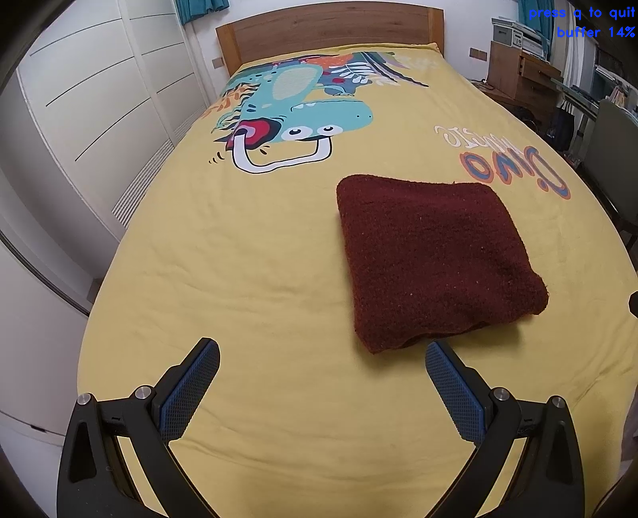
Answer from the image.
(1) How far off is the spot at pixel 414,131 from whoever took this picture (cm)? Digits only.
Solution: 51.4
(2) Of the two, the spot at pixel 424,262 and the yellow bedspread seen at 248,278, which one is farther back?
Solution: yellow bedspread seen at 248,278
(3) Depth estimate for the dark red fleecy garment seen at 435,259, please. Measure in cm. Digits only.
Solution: 25.0
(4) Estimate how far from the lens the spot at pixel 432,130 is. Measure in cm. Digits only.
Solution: 51.3
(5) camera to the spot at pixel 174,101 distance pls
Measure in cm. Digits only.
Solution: 103.9
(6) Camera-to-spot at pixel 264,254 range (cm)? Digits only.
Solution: 36.7
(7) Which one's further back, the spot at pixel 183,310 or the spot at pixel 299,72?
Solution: spot at pixel 299,72
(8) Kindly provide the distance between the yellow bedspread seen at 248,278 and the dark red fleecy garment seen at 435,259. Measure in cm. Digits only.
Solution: 25.4
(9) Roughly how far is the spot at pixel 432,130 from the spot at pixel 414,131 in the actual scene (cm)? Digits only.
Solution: 5.4
